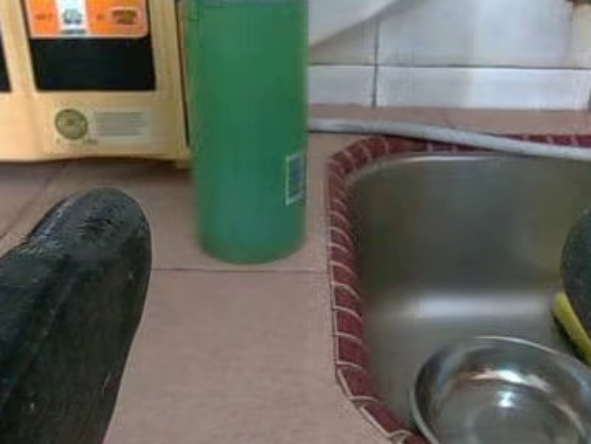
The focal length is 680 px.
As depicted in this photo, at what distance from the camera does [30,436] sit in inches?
2.59

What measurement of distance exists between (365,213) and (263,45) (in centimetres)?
21.1

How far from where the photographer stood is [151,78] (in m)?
0.377

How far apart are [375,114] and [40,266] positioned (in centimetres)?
49.6

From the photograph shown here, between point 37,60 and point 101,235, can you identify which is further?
point 37,60

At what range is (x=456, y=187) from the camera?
0.507m

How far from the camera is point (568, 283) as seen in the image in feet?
0.333

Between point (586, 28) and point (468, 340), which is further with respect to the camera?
point (586, 28)

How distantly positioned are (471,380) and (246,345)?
0.811ft

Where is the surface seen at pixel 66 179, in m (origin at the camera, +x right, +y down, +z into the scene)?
(-0.145, -0.028, 0.424)

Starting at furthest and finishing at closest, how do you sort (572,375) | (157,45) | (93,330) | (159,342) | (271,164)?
(572,375), (157,45), (271,164), (159,342), (93,330)

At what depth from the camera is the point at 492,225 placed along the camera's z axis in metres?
0.520

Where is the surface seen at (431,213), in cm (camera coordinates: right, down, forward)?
(10.5, -0.7, 51.1)

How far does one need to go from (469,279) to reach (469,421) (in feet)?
0.406

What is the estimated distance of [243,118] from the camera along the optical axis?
0.998 feet

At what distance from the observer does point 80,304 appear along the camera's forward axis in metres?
0.075

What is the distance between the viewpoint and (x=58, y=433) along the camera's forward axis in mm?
72

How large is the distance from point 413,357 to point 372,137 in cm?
16.7

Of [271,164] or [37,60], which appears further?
[37,60]

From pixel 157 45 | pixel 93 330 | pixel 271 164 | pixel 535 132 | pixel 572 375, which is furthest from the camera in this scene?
pixel 535 132

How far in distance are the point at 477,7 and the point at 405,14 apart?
0.060m

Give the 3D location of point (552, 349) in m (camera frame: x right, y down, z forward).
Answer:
(0.185, 0.091, 0.481)

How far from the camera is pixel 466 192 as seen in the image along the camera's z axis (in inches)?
20.00
